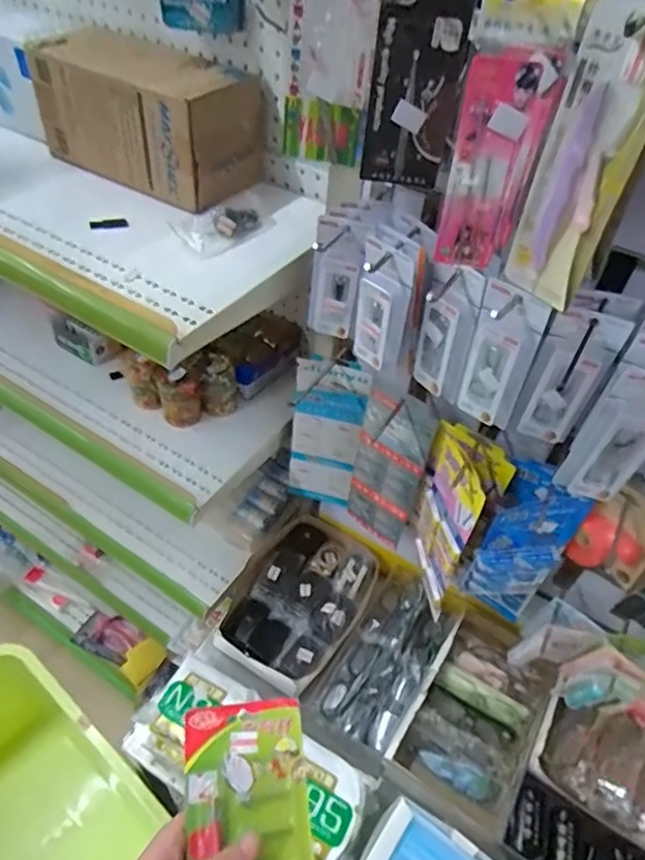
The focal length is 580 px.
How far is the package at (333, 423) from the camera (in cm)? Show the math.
Edge pixels: (335, 362), (323, 502)
Actual span ≈ 20.6 cm
Apparent span = √((335 - 323)² + (502 - 362)²) = 141 px
Distance = focal length × actual span / apparent span = 580 × 20.6 / 141 = 84.7 cm
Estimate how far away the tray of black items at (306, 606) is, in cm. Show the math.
Edge pixels: (344, 534), (249, 671)
Actual span ≈ 28.7 cm
Apparent span = √((344 - 249)² + (671 - 534)²) = 167 px
Distance = focal length × actual span / apparent span = 580 × 28.7 / 167 = 99.7 cm
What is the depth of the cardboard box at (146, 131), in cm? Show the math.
Edge pixels: (31, 75), (265, 156)
Actual span ≈ 33.2 cm
Apparent span = √((265 - 31)² + (156 - 75)²) = 248 px
Distance = focal length × actual span / apparent span = 580 × 33.2 / 248 = 77.6 cm
